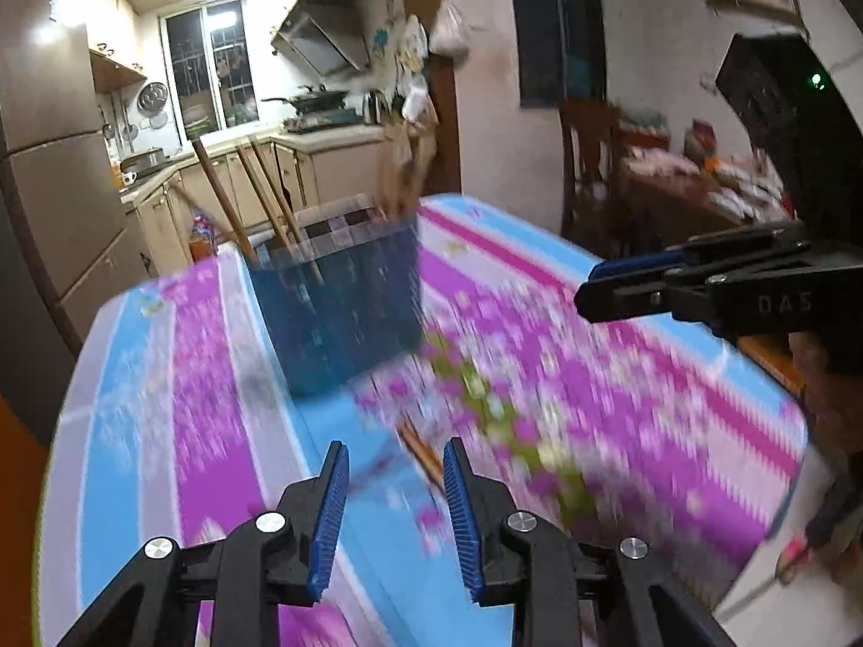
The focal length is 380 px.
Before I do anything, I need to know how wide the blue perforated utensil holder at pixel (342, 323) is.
approx. 13.4 cm
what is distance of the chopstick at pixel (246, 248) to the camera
approx. 25.9 cm
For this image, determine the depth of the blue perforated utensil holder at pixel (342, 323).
approx. 30.6 cm
